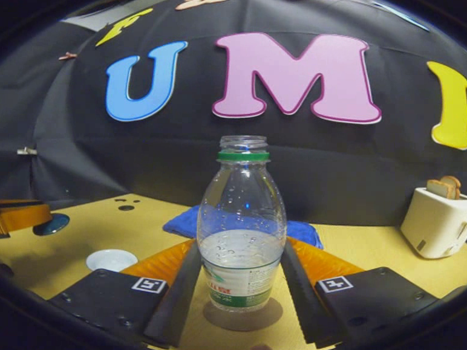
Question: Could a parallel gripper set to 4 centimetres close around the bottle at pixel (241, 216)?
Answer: No.

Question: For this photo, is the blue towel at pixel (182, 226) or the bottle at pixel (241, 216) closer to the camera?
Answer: Pretty sure it's the bottle.

